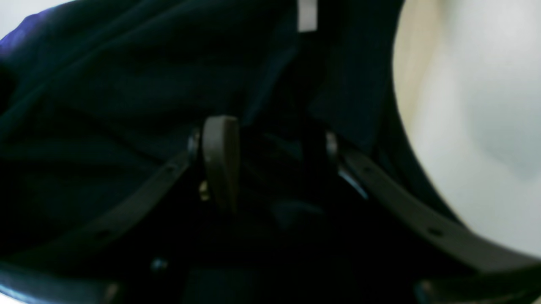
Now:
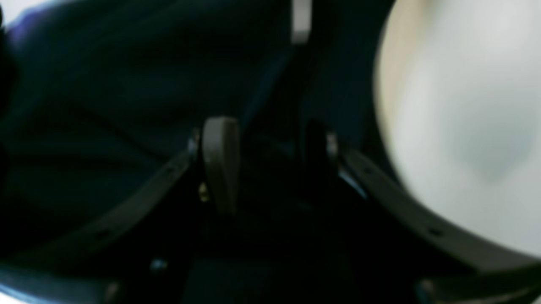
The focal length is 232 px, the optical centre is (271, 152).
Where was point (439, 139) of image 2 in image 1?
[469, 125]
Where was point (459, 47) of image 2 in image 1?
[490, 16]
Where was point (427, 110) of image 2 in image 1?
[454, 91]
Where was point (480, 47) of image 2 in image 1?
[515, 15]
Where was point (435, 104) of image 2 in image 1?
[462, 84]
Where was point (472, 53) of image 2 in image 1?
[505, 22]
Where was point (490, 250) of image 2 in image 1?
on the gripper
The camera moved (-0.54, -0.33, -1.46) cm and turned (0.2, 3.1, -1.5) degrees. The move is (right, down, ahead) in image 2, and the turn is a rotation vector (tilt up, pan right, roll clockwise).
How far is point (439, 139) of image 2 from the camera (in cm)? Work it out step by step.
In image 1: (469, 125)
Lens distortion: small
Corrected for the turn = (469, 125) rotated by (-0.2, -3.1, 1.5) degrees = (449, 132)
Parallax in x = 449 − 439 = 10 px
Pixels from centre = 449 − 271 = 178 px
Depth = (focal length × move right − pixels from centre × move ahead) / parallax = (232 × (-0.54) − 178 × (-1.46)) / 10 = (-125.28 − (-259.88)) / 10 = 134.6 / 10 = 13.5 cm
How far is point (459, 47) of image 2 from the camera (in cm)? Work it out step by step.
In image 1: (490, 16)
Lens distortion: small
Corrected for the turn = (490, 16) rotated by (-0.2, -3.1, 1.5) degrees = (470, 29)
Parallax in y = 29 − 47 = -18 px
Pixels from centre = 29 − 152 = -123 px
Depth = (focal length × move down − pixels from centre × move ahead) / parallax = (232 × (-0.33) − (-123) × (-1.46)) / (-18) = (-76.56 − 179.58) / (-18) = -256.14 / (-18) = 14.2 cm
